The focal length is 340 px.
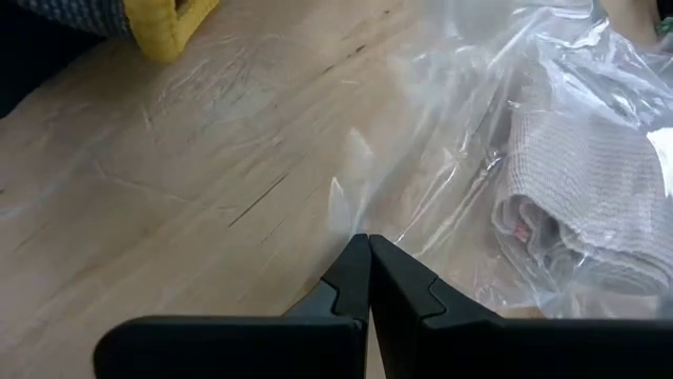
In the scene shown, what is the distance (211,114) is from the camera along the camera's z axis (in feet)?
0.401

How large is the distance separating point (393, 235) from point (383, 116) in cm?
5.1

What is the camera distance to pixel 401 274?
0.076 metres

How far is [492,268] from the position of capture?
14.5 centimetres

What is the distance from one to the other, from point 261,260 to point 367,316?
63mm

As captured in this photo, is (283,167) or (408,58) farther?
(408,58)

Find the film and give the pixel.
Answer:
(589,200)

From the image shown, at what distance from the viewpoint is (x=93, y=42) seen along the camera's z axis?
11.0 centimetres

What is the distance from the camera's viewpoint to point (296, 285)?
11.6 centimetres

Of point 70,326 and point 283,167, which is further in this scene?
point 283,167

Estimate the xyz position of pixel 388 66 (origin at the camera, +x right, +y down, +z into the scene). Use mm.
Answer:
(23, -57, 154)

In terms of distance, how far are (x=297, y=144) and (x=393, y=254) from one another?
0.208 ft

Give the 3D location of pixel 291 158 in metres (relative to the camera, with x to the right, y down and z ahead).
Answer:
(-0.018, -0.013, 0.130)

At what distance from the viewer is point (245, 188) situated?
12.1cm

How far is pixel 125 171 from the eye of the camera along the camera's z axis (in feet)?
0.358

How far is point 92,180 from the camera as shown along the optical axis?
0.105 m

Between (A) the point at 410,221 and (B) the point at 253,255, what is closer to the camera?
(B) the point at 253,255

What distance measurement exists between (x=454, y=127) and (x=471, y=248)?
0.179 ft
